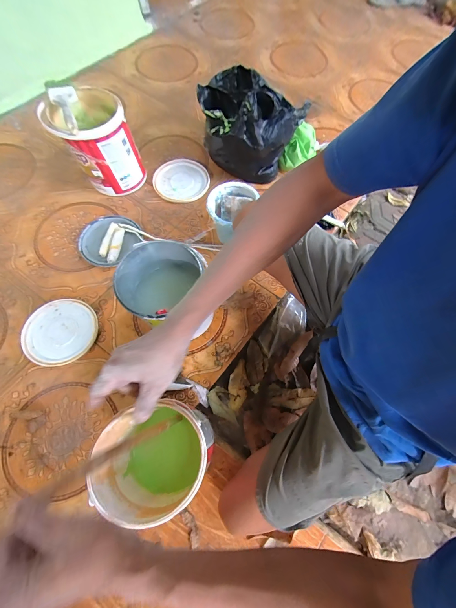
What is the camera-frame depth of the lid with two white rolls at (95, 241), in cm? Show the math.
Opposite edges: (77, 241), (142, 241)
Physical size across the view: about 19.2 cm
Size in pixels = 142 - 77 = 65 px
Focal length: about 240 px
Distance = focal length * physical size / size in pixels = 240 * 19.2 / 65 = 70.9 cm
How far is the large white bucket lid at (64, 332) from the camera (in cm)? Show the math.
Opposite edges: (20, 332), (97, 332)
Physical size across the view: about 20.1 cm
Size in pixels = 97 - 20 = 77 px
Distance = focal length * physical size / size in pixels = 240 * 20.1 / 77 = 62.6 cm
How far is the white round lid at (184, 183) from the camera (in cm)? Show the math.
Opposite edges: (152, 180), (210, 180)
Physical size across the view: about 19.5 cm
Size in pixels = 210 - 152 = 58 px
Distance = focal length * physical size / size in pixels = 240 * 19.5 / 58 = 80.7 cm
